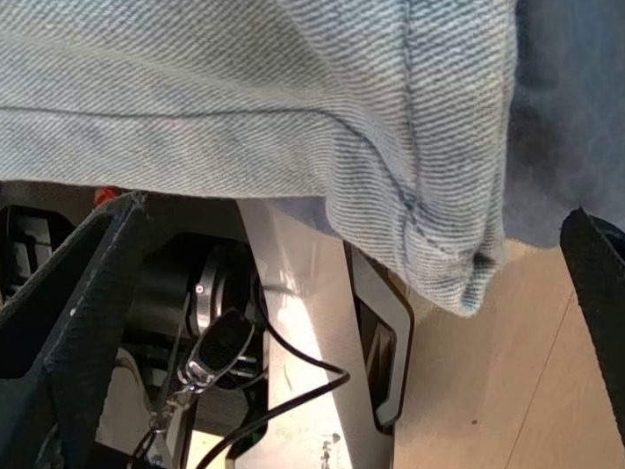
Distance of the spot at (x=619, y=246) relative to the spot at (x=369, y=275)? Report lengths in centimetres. 49.0 centimetres
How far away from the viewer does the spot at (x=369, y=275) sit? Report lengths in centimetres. 59.0 centimetres
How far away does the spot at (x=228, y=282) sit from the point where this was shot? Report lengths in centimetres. 56.8 centimetres
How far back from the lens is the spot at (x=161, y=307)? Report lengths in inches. 23.3 inches
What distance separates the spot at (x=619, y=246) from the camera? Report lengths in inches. 4.0 inches
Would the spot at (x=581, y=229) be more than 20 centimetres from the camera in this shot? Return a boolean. false
